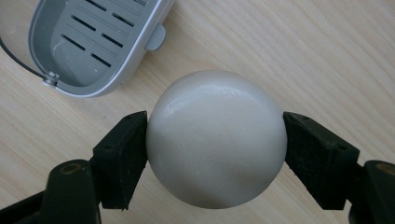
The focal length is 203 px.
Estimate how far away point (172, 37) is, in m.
0.178
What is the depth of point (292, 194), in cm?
19.6
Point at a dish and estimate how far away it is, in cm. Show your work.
Pixel: (94, 44)
Edges: (29, 48), (156, 48)
Size in the image = 156 - 29 = 127 px
Physical size ≈ 9.2 cm
Depth = focal length * physical size / size in the image = 203 * 9.2 / 127 = 14.7 cm
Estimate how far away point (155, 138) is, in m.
0.079
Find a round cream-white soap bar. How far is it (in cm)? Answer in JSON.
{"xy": [216, 137], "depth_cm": 7.6}
